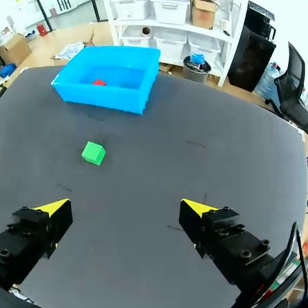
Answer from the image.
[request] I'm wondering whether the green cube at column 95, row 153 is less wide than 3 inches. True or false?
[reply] true
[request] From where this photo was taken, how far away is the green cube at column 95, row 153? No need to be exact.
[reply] 0.26 meters
